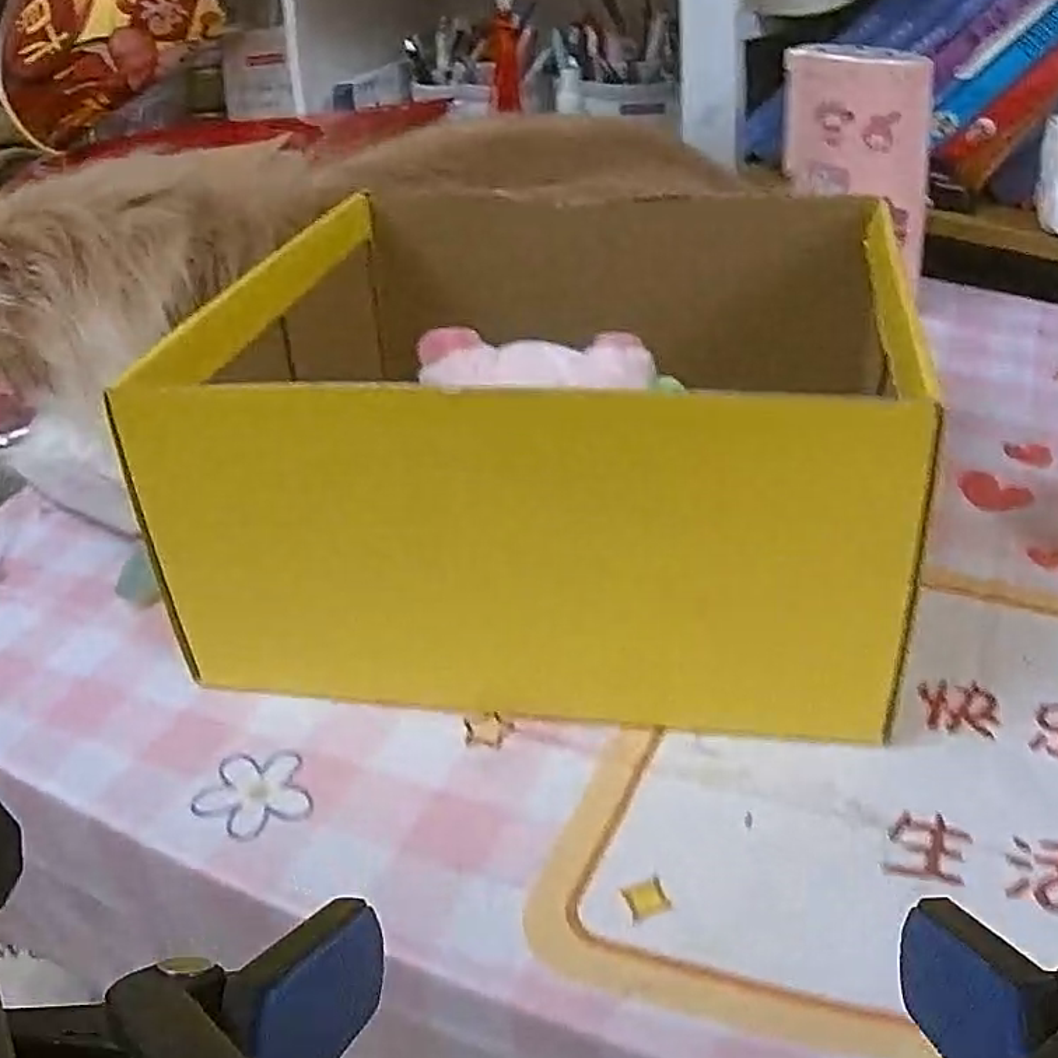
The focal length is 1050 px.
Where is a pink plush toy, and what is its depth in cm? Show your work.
Pixel: (451, 357)
Edges: (418, 356), (652, 360)
Size in pixels = √((652 - 418)² + (360 - 356)²) = 234 px
Physical size ≈ 8.1 cm
Depth = focal length · physical size / size in pixels = 1050 · 8.1 / 234 = 36.3 cm
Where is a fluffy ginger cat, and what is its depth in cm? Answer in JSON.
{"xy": [70, 269], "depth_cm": 44.5}
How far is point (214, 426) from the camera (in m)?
0.276
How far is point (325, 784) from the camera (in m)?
0.312
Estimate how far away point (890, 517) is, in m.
0.266
